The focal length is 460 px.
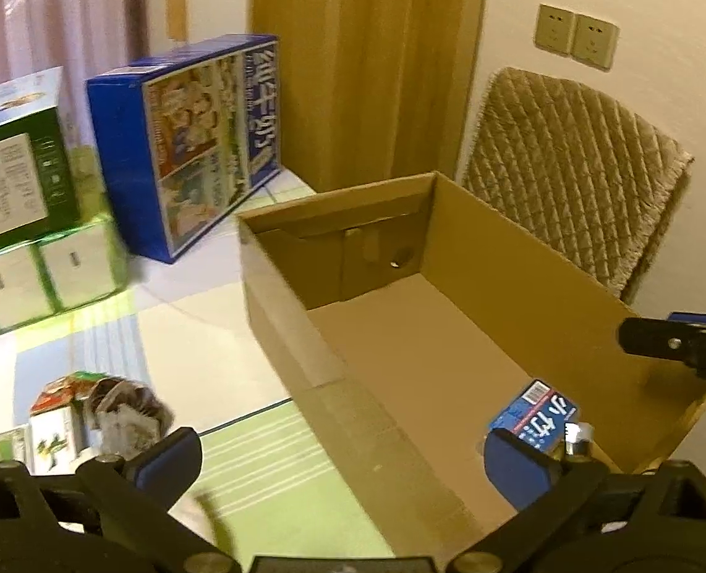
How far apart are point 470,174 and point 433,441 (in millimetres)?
688

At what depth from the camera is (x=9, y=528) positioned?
0.05 meters

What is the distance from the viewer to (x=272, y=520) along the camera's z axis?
0.30 meters

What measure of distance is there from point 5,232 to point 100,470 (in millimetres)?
416

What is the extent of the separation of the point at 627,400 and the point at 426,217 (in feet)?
0.90

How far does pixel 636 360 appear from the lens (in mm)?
305

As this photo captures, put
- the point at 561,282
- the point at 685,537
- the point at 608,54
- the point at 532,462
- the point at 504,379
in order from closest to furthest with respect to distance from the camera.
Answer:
the point at 685,537
the point at 532,462
the point at 561,282
the point at 504,379
the point at 608,54

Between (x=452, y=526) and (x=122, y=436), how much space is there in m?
0.23

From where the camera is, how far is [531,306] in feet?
1.30

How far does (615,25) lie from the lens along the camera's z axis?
606 mm

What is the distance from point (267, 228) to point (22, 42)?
119.8cm

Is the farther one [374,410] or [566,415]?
[566,415]

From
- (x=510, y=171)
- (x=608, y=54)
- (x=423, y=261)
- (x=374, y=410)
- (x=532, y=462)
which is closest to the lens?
(x=532, y=462)

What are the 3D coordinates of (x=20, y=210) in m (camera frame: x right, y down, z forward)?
(-0.324, -0.081, 0.364)

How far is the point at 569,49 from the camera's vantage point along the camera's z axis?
703 millimetres

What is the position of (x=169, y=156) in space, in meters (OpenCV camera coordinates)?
(-0.199, -0.145, 0.466)

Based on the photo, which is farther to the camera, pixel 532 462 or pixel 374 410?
pixel 374 410

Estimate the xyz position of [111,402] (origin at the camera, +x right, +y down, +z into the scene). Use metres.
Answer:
(-0.181, 0.085, 0.305)

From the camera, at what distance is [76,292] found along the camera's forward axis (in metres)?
0.44

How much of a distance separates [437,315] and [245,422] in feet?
0.76

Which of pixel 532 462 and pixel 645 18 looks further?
pixel 645 18

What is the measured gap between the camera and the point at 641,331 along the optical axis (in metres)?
0.21

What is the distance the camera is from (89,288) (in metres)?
0.45
